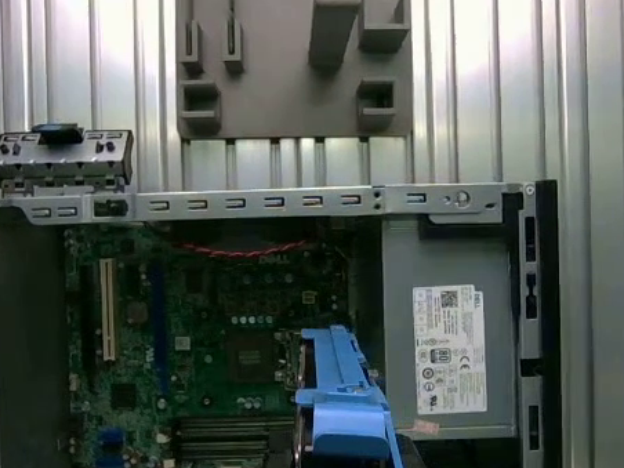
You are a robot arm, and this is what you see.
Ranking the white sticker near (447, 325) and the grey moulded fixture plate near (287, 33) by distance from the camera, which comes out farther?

The grey moulded fixture plate.

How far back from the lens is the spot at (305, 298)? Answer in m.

Approx. 0.457 metres.

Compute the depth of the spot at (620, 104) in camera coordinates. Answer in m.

Approx. 0.498 metres.

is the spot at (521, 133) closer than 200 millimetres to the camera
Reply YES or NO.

NO.

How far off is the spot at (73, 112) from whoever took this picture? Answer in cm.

Approx. 48.6 centimetres.

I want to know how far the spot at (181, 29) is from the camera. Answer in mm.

Approx. 475 millimetres.

